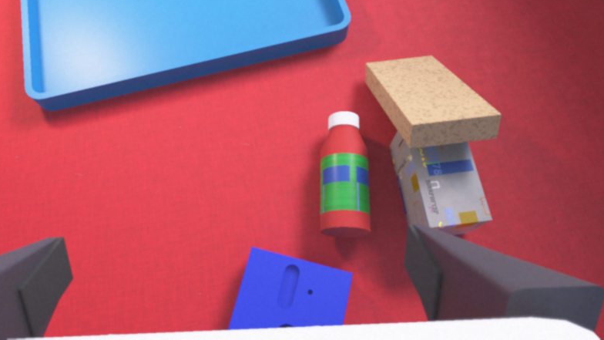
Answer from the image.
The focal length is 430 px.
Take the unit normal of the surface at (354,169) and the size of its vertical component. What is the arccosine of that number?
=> 16°
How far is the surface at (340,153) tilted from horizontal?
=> 14°
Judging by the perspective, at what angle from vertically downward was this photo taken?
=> 20°
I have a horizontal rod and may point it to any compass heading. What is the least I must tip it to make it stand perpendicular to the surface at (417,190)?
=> 2°
